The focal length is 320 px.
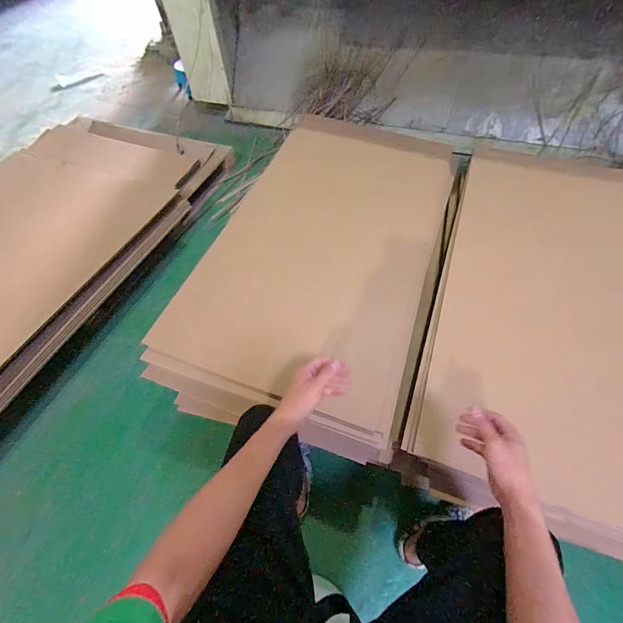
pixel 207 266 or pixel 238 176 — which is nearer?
pixel 207 266

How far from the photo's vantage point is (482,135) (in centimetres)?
160.2

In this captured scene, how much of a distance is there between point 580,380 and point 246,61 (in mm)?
2106

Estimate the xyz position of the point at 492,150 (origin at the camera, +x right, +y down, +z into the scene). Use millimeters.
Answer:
(944, -839, 1643)

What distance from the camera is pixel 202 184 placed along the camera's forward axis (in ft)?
4.954

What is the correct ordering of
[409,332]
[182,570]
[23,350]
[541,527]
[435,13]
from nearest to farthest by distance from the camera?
[182,570] < [541,527] < [409,332] < [23,350] < [435,13]

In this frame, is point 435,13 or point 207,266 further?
point 435,13

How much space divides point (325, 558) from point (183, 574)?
635 mm

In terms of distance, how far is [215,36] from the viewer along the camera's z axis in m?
1.634

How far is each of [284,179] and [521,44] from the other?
1207 millimetres

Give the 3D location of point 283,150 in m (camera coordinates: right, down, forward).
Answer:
(-0.112, -0.640, 1.254)

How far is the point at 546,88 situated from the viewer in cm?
144.6

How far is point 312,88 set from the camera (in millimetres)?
1728

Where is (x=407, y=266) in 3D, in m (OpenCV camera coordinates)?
(0.305, -0.142, 1.001)

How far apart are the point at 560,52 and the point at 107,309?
2.149 meters

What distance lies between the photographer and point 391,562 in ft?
2.688

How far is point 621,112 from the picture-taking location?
4.571 ft

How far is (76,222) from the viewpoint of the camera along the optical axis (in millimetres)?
1605

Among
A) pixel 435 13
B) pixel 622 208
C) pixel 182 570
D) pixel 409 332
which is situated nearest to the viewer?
pixel 182 570

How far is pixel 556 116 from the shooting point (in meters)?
1.485

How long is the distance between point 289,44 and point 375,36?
437 mm

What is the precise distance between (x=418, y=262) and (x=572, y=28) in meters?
1.273
